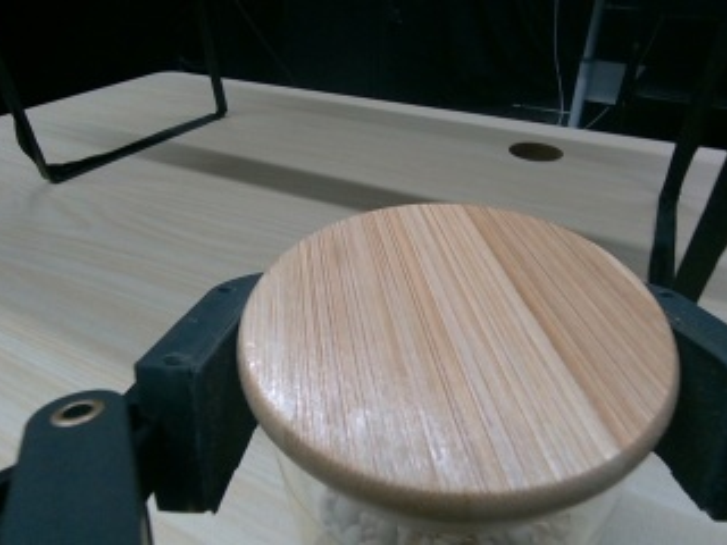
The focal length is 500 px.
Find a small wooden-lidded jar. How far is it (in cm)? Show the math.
Position in the image: (457, 353)
Endpoints: (241, 373), (675, 373)
Size in the image = 675 − 241 = 434 px
True size ≈ 5.2 cm
Depth = focal length × true size ÷ size in the image = 500 × 5.2 ÷ 434 = 6.0 cm
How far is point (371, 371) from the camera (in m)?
0.059
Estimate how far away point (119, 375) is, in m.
0.228
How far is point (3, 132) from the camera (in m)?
0.495
